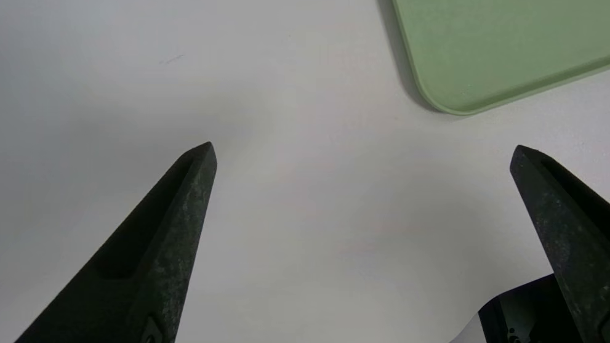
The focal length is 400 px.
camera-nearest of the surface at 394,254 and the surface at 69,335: the surface at 69,335
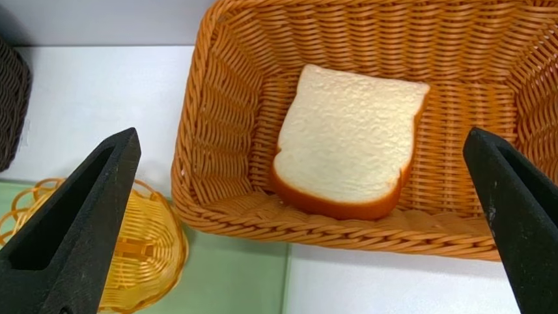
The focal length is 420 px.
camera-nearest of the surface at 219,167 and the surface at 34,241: the surface at 34,241
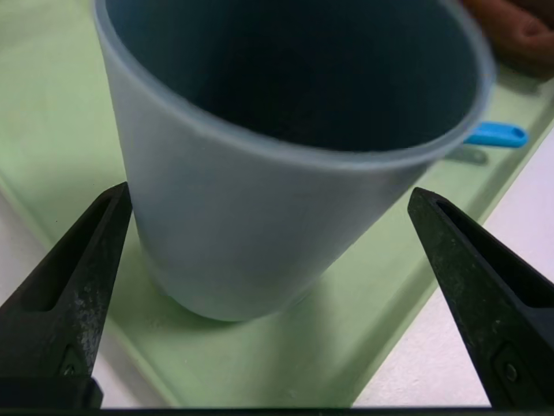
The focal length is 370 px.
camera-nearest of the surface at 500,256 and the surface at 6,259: the surface at 500,256
